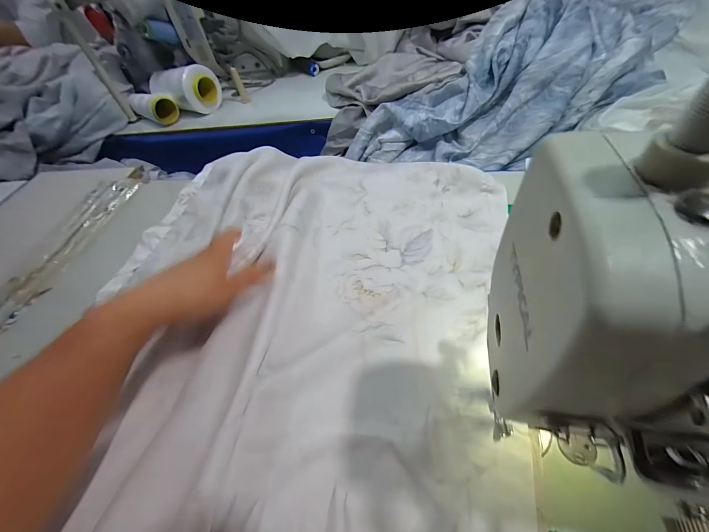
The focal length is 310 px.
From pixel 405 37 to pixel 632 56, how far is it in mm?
456

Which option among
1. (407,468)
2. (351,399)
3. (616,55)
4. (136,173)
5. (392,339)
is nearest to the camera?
(407,468)

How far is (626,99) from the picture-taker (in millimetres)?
457

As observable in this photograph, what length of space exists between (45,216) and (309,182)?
593 millimetres

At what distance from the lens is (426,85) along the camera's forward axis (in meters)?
0.531

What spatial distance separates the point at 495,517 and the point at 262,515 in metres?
0.165

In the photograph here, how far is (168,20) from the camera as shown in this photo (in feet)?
2.441

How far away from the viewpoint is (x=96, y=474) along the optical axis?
0.248 metres

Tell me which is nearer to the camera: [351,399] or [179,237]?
[351,399]

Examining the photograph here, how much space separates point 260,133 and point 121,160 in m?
0.347

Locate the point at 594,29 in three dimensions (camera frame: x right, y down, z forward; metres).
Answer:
(0.396, -0.391, 0.514)

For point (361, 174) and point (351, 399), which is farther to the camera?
point (361, 174)

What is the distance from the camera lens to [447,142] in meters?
0.521

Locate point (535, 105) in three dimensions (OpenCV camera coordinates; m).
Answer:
(0.278, -0.246, 0.477)

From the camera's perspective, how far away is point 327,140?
2.008 ft

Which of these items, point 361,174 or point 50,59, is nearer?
point 361,174

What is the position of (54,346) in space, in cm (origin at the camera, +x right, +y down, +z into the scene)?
(-19.8, 5.3, 20.6)

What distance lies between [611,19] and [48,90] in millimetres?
1115

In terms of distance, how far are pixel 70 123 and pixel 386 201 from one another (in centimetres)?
76.2

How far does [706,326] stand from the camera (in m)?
0.069

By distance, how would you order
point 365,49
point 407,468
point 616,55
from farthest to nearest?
point 365,49 → point 616,55 → point 407,468

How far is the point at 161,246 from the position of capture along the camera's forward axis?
0.425 metres

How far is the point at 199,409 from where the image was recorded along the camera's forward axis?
0.869ft
